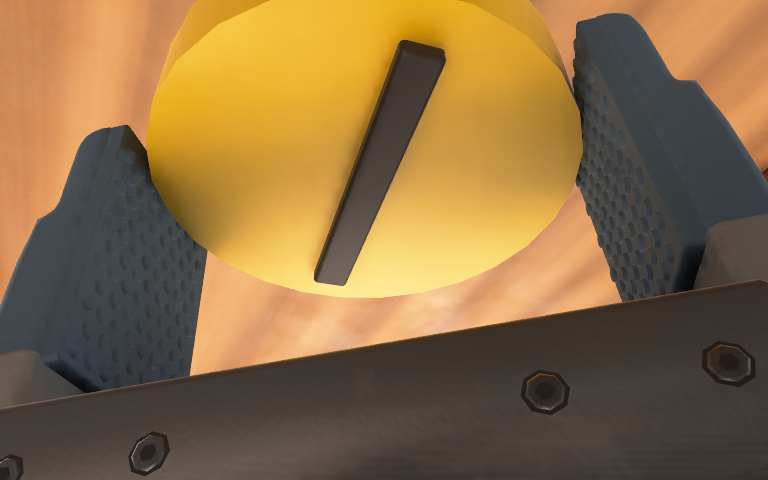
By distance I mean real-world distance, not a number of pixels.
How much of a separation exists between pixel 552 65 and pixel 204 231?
8.0cm

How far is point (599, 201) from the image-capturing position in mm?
118

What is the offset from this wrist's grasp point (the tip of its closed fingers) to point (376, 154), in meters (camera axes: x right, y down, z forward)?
(0.003, 0.004, -0.015)

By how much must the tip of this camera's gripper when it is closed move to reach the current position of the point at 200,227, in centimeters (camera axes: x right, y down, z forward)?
(-3.6, 1.7, 0.5)

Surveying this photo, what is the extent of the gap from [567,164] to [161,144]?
79 mm

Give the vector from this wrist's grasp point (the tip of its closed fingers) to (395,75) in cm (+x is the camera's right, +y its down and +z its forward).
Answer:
(0.6, -0.7, -2.9)

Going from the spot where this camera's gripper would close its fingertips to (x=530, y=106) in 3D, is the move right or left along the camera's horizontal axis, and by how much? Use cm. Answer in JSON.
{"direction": "right", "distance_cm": 3.0}

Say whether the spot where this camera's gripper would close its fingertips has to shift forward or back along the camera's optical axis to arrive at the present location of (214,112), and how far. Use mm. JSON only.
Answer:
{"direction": "back", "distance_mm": 20}

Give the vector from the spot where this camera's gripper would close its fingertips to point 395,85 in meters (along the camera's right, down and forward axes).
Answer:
(0.006, -0.006, -0.028)

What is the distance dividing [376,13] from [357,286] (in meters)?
0.08

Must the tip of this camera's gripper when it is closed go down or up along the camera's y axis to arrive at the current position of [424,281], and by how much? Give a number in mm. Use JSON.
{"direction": "down", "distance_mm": 30}

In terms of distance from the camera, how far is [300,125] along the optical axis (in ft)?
0.37

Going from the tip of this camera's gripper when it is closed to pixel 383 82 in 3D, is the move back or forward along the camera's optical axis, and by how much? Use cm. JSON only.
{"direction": "back", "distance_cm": 2.5}

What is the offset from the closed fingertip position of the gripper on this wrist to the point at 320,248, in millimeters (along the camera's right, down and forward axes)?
(-11, 22, 12)

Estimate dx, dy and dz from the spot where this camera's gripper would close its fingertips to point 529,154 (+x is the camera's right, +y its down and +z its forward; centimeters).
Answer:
(3.3, 0.3, -1.0)

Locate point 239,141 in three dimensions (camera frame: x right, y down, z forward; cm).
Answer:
(-2.7, -1.8, 11.5)

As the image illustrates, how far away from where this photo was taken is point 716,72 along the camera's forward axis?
0.767 ft

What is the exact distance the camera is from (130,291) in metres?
0.11

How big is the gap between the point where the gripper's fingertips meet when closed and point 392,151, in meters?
0.02

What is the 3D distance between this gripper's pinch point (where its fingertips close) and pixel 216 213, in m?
0.04
